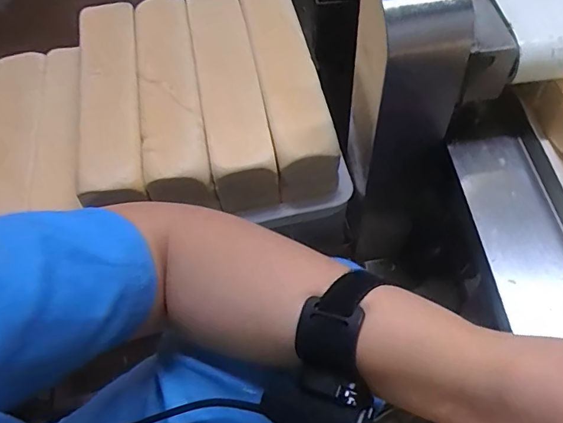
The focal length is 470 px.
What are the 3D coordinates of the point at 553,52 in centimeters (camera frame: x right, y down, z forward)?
(25.4, -14.9, 42.1)

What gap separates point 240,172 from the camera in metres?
0.542

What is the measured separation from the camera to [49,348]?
0.251 m

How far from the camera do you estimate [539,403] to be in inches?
7.47

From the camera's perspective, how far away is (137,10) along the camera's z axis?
693mm

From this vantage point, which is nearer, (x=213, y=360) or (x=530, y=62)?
(x=213, y=360)

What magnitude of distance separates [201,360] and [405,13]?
1.062 feet

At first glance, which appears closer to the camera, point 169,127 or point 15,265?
point 15,265

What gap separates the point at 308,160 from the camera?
0.544 metres

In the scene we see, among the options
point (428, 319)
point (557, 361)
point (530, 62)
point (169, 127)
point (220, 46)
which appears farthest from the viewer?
point (220, 46)

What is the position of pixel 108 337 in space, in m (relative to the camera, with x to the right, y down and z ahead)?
(-0.103, 0.075, 0.286)

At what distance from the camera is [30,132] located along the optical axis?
82.0 centimetres

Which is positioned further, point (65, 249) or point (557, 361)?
point (65, 249)

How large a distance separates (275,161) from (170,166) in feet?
0.393

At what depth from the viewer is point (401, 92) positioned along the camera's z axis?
1.414 feet

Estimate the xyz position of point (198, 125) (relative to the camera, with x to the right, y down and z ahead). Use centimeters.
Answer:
(-9.9, -10.4, 56.6)

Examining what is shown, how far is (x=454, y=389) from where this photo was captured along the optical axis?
0.218 m

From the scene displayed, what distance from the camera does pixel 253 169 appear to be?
54.1cm

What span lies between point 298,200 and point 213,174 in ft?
0.384

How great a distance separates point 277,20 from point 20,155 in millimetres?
504

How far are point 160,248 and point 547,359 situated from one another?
9.27 inches

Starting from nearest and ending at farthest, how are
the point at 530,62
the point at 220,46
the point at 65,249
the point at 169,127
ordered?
the point at 65,249
the point at 530,62
the point at 169,127
the point at 220,46

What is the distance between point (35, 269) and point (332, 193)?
39.6 centimetres
